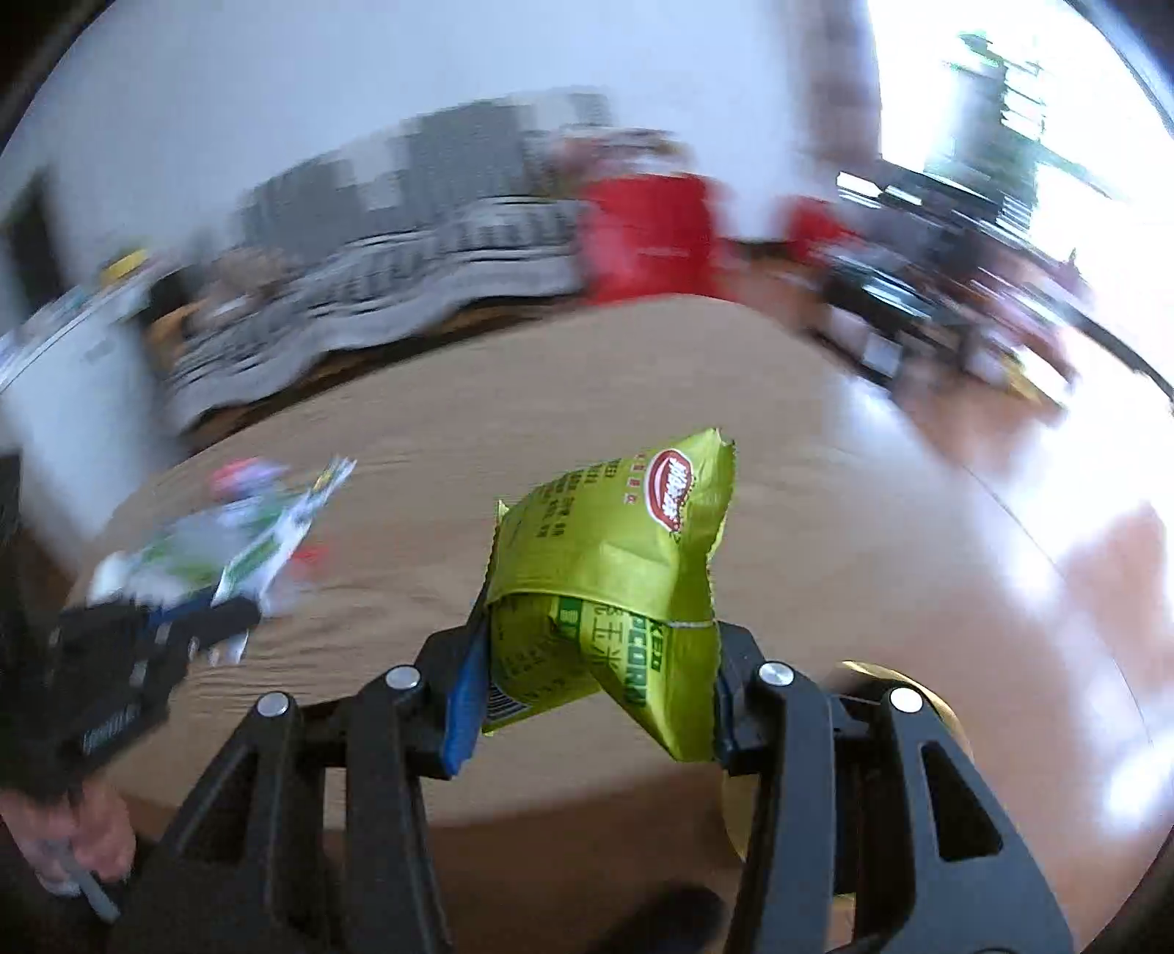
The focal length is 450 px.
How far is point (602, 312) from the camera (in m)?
0.588
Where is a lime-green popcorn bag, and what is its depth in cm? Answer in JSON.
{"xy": [596, 594], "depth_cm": 8.8}
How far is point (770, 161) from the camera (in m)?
1.695
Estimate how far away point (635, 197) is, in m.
0.937
